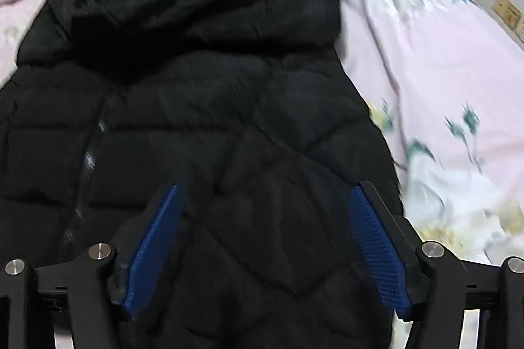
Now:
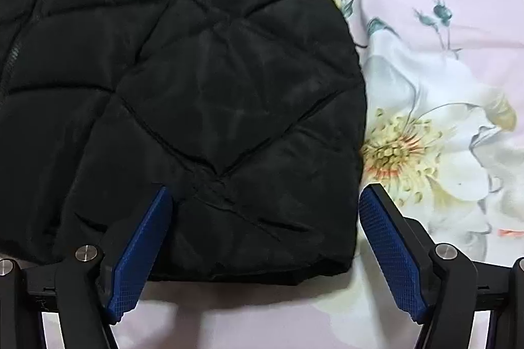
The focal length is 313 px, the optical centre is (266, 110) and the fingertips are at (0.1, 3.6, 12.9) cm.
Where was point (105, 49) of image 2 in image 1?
[184, 178]
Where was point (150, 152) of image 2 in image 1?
[240, 278]
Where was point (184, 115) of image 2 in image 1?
[266, 248]
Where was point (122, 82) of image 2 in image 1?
[206, 213]
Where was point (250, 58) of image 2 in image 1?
[315, 201]
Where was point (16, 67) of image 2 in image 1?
[94, 181]
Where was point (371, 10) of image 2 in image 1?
[409, 130]
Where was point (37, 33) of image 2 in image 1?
[110, 148]
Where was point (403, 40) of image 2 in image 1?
[437, 160]
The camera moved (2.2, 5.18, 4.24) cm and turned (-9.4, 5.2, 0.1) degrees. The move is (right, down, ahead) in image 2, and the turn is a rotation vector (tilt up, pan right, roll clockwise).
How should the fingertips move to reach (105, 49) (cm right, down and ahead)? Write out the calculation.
Same point in image 1: (184, 178)
Lens distortion: too large to triangulate
Depth by eye ≈ 17.1 cm
Right of the camera ≈ -9.8 cm
Down from the camera ≈ -3.7 cm
From the fingertips = (right, down, depth) − fingertips = (-9.8, -3.7, 17.1) − (0.1, 3.6, 12.9) = (-9.9, -7.3, 4.2) cm
Would the fingertips close on that exact spot? no
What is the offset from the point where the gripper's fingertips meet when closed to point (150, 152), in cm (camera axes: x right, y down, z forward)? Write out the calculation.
Same point in image 1: (240, 278)
Lens distortion: too large to triangulate
Depth by eye ≈ 13.6 cm
Right of the camera ≈ -5.3 cm
Down from the camera ≈ 1.9 cm
From the fingertips = (right, down, depth) − fingertips = (-5.3, 1.9, 13.6) − (0.1, 3.6, 12.9) = (-5.4, -1.7, 0.7) cm
Would the fingertips close on that exact spot? no
